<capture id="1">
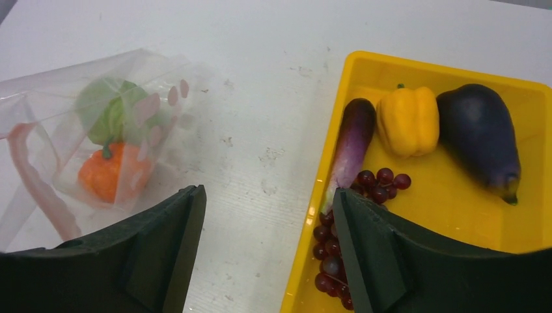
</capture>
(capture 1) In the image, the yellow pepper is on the right.
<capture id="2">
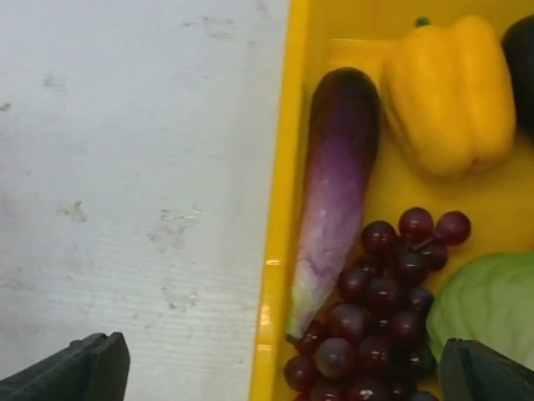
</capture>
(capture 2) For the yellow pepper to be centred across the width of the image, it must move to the left.
